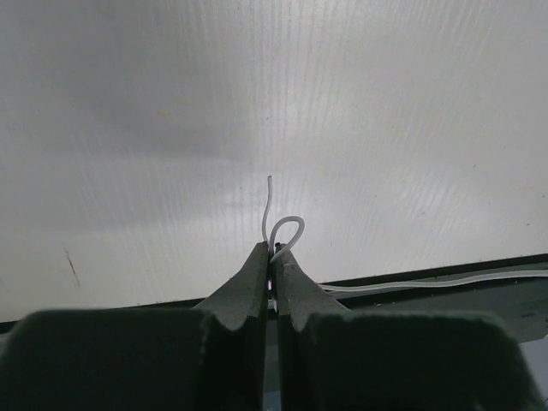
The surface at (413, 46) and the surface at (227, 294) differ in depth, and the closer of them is the surface at (227, 294).
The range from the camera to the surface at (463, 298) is 32.1 cm.
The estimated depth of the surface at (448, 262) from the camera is 28.1 cm.
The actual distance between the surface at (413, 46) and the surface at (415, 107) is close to 3.2 cm.
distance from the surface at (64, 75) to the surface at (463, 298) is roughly 35.4 cm
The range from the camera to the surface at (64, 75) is 13.4 cm.
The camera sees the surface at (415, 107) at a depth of 17.8 cm.
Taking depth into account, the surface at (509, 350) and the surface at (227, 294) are 6.7 cm apart.
